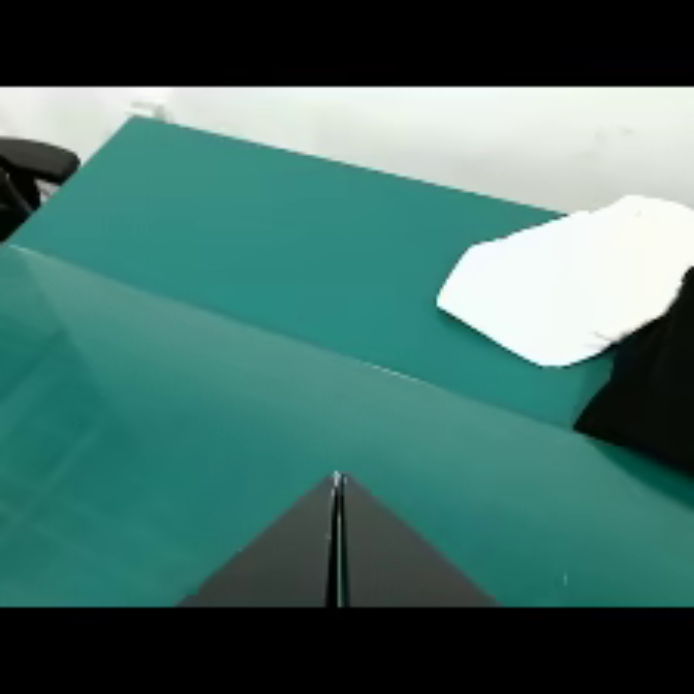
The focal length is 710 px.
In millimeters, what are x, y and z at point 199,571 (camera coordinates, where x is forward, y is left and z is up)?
(629, 90, -165)

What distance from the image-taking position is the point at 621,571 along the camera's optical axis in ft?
1.998

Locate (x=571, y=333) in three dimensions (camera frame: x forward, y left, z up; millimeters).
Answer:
(797, -303, 59)

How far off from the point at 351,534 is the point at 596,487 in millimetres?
592

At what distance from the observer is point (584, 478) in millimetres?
667

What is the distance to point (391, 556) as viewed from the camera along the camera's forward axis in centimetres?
12.1

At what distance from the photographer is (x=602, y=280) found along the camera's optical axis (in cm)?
83.4

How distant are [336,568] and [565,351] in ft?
2.295

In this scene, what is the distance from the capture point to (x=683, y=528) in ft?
2.062

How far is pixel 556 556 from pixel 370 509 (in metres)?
0.538

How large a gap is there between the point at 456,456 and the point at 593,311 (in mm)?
267

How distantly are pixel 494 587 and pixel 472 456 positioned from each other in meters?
0.130

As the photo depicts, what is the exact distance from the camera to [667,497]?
0.648 metres

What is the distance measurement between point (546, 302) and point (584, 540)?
1.014 feet

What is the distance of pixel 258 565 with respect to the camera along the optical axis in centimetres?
11.8

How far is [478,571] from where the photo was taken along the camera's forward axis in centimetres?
62.1

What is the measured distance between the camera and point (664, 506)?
64.3 cm

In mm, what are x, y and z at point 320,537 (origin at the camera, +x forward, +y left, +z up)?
(130, -4, -28)
